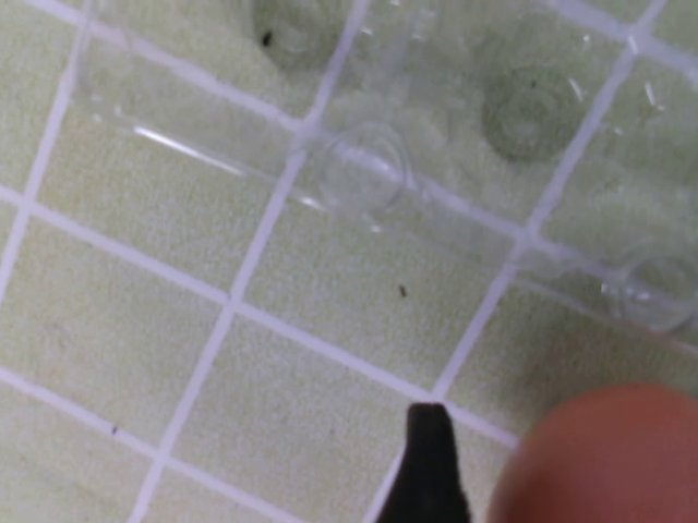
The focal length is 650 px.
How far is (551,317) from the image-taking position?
0.487 ft

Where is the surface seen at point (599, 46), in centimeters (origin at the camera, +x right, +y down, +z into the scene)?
(5.3, -4.5, 13.4)

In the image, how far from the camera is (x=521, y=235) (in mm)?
144

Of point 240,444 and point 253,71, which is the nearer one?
point 253,71

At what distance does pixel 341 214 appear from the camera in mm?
147

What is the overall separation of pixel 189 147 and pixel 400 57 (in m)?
0.050

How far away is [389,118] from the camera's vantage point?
139mm

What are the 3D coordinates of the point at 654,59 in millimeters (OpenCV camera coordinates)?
(63, -42, 133)

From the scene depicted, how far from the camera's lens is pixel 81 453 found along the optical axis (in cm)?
17.0

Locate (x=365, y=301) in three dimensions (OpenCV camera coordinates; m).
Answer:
(0.006, 0.008, 0.152)

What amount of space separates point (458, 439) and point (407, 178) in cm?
6.4

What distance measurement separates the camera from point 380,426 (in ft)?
0.524

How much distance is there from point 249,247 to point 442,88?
56 millimetres

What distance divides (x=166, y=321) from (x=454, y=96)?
8.5cm

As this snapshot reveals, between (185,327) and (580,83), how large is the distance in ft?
0.340

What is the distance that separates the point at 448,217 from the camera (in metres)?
0.144

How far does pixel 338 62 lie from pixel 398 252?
4.3cm

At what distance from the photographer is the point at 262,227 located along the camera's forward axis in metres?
0.150

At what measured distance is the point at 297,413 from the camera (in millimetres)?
161
